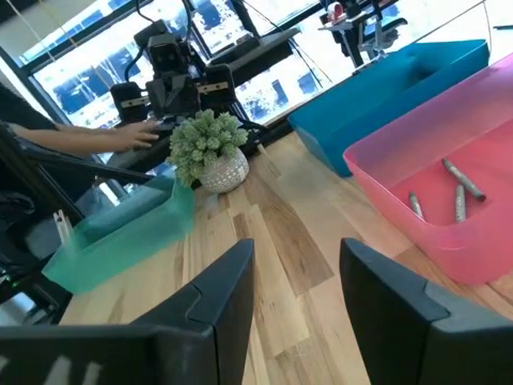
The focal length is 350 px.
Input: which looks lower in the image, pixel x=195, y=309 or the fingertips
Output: Pixel x=195, y=309
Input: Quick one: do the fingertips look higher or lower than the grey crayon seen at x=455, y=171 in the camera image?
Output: Lower
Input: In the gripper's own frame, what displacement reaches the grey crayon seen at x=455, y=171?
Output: Right by 18.1 cm, down by 4.9 cm, forward by 24.6 cm
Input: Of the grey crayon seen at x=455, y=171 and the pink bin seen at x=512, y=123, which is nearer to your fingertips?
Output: The grey crayon
